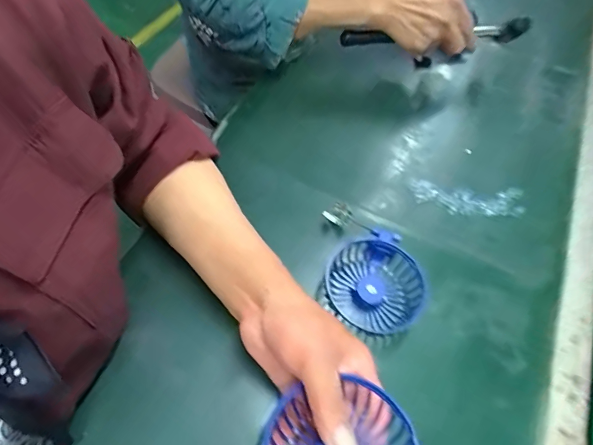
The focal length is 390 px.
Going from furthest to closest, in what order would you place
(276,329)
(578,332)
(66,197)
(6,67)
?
(578,332) > (276,329) > (66,197) > (6,67)

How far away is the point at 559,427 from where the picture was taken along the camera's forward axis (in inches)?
13.27

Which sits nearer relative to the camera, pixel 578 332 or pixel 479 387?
pixel 479 387

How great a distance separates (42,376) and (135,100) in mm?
201

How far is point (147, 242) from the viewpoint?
37.9cm

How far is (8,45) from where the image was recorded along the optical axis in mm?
198

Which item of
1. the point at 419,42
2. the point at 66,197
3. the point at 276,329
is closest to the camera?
the point at 66,197

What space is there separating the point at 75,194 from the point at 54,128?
4.2 cm

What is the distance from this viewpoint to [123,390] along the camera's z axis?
1.064 feet

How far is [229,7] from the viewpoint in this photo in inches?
17.82

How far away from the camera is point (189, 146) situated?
0.363 meters

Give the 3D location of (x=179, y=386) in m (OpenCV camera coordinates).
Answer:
(-0.103, 0.144, 0.338)

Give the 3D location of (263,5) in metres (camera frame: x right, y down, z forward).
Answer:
(-0.040, -0.253, 0.456)

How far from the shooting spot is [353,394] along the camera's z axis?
10.87 inches

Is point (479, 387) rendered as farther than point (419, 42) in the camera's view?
No

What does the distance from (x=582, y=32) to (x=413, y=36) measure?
32.3 cm

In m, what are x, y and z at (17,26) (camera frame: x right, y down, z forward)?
(-0.146, -0.102, 0.198)

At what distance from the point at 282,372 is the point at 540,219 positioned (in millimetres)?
330

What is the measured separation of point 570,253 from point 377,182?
0.684 feet

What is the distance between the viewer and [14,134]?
0.214 meters

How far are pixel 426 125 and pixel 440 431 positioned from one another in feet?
1.193

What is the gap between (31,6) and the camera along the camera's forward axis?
0.653 feet

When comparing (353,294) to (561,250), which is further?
(561,250)
